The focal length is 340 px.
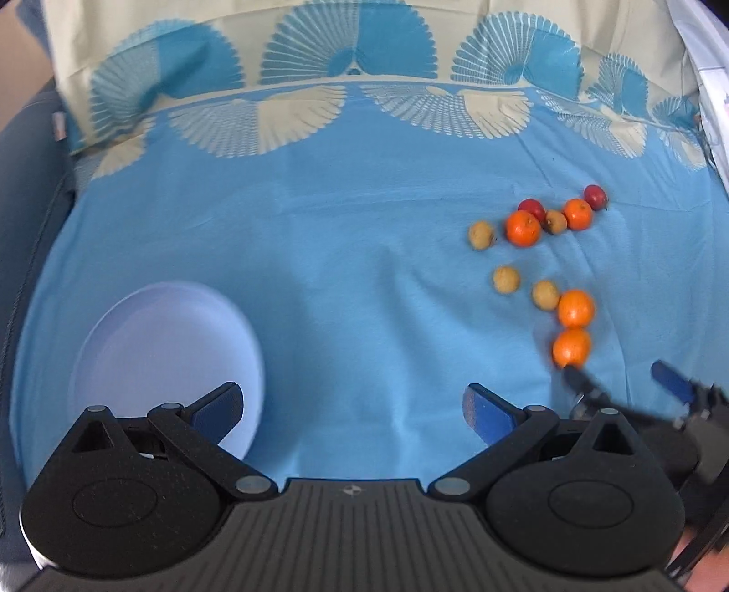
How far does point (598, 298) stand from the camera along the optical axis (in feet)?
0.940

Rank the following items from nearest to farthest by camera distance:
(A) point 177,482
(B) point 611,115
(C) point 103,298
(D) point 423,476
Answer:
(A) point 177,482, (D) point 423,476, (C) point 103,298, (B) point 611,115

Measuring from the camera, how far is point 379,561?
0.042 meters

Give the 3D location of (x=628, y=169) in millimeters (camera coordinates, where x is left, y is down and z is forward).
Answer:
(-439, -218, 381)

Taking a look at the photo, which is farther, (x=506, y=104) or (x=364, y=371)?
(x=506, y=104)

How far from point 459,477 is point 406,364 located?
0.203 m

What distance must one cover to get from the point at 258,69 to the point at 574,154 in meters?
0.483

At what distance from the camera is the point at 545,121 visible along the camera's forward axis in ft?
1.357

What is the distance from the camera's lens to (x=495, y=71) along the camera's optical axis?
43.5cm

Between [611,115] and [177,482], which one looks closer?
[177,482]

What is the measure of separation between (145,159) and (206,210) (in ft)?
0.552

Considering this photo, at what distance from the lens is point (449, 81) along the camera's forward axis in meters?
0.447

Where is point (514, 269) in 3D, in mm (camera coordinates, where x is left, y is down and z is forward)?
(-145, -32, 286)

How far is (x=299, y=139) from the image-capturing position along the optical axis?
0.388m

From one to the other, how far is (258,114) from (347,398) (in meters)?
0.389

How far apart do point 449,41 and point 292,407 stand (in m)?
0.552

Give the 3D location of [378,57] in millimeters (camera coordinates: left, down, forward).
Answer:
(-35, -380, 417)

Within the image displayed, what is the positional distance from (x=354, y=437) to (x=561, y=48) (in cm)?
66.5

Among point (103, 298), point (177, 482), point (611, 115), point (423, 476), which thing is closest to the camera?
point (177, 482)

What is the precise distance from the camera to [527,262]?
12.16 inches

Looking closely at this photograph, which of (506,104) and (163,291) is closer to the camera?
(163,291)

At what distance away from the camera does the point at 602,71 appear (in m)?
0.403

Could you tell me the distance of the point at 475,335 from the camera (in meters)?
0.274
